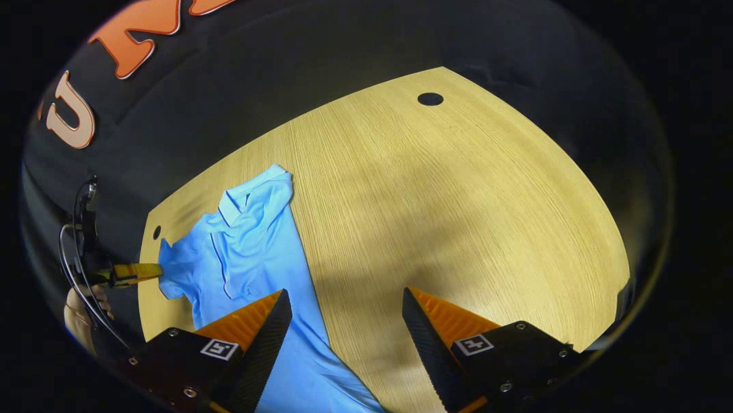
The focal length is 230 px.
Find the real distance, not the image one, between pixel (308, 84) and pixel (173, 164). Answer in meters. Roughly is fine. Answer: Approximately 0.44 m.
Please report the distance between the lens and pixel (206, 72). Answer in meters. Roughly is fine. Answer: Estimated at 0.25 m.
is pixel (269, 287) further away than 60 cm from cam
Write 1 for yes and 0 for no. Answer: 0
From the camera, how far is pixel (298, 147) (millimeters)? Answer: The camera is 423 mm from pixel (298, 147).
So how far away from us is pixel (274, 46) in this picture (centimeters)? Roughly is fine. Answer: 27 cm or so.
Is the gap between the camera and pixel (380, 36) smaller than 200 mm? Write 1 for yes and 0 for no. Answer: 0
